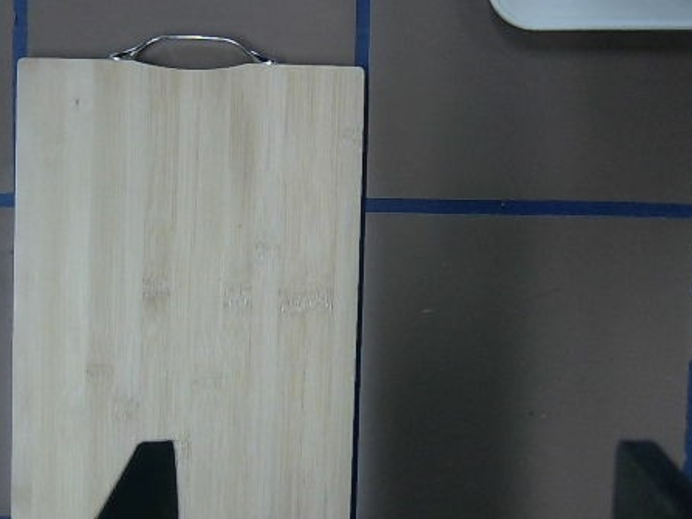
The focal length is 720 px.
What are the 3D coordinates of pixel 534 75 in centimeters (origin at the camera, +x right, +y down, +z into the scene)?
(13.0, -12.8, 49.6)

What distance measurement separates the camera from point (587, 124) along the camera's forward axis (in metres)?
0.499

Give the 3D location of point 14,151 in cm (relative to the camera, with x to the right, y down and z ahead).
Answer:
(-23.5, -7.7, 49.8)

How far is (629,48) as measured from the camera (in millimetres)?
495

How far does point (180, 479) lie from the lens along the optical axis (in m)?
0.508

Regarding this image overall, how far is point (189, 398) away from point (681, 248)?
357mm

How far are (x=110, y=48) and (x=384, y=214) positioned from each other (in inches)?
8.86

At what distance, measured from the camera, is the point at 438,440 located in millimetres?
520

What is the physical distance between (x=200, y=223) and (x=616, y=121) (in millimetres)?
296

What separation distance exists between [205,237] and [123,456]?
0.540 feet

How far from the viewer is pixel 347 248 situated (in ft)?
1.625

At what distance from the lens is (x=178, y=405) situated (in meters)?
0.504

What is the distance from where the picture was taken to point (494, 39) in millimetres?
494

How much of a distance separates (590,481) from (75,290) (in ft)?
1.269

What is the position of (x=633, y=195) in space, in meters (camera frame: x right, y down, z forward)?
(0.199, -0.044, 0.502)

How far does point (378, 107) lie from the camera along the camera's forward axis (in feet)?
1.634

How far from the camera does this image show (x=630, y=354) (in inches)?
20.13

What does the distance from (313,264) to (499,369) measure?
15.1 centimetres
